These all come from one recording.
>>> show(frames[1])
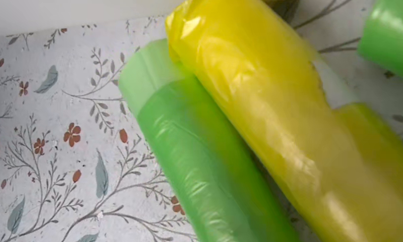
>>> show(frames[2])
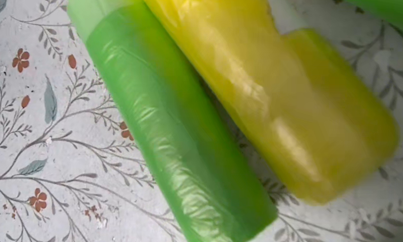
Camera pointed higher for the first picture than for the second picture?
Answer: Yes
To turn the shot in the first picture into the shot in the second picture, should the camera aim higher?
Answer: No
